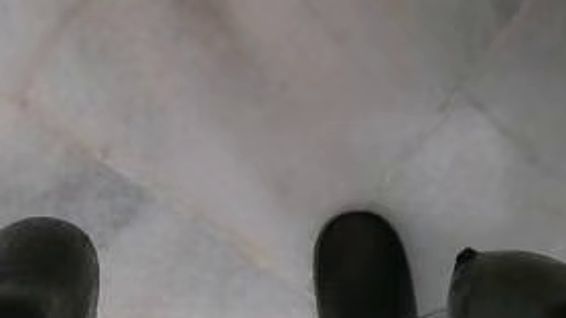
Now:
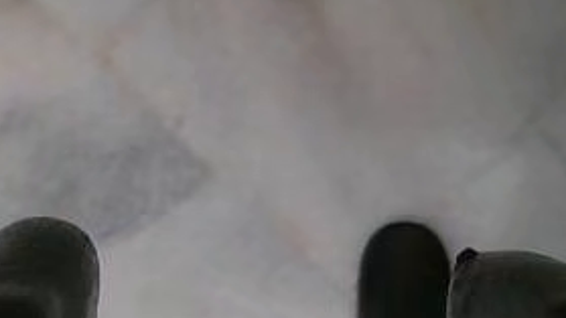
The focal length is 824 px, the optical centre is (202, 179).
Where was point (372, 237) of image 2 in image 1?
[320, 234]
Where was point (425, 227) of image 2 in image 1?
[371, 214]
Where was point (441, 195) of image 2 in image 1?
[378, 179]
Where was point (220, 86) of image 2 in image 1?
[140, 108]
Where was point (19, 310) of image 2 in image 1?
on the gripper
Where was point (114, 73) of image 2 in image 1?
[34, 114]
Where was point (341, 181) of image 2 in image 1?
[277, 182]
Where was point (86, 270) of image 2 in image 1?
on the gripper
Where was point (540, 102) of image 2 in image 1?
[461, 68]
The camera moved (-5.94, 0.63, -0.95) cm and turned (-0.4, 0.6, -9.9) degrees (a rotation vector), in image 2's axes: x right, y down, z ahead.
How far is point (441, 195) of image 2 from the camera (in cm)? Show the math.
Match in image 1: (378, 179)
Lens distortion: small
Without the rotation = (378, 179) rotated by (0.4, -0.6, 9.9) degrees = (367, 203)
Parallax in x = 367 − 441 = -74 px
Pixels from centre = 367 − 202 = 165 px
Depth = (focal length × move right − pixels from centre × move ahead) / parallax = (824 × (-5.94) − 165 × (-0.95)) / (-74) = (-4894.56 − (-156.75)) / (-74) = -4737.81 / (-74) = 64.0 cm
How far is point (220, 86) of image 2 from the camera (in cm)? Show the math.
Match in image 1: (140, 108)
Lens distortion: small
Without the rotation = (140, 108) rotated by (0.4, -0.6, 9.9) degrees = (145, 92)
Parallax in x = 145 − 220 = -75 px
Pixels from centre = 145 − 202 = -57 px
Depth = (focal length × move right − pixels from centre × move ahead) / parallax = (824 × (-5.94) − (-57) × (-0.95)) / (-75) = (-4894.56 − 54.15) / (-75) = -4948.71 / (-75) = 66.0 cm
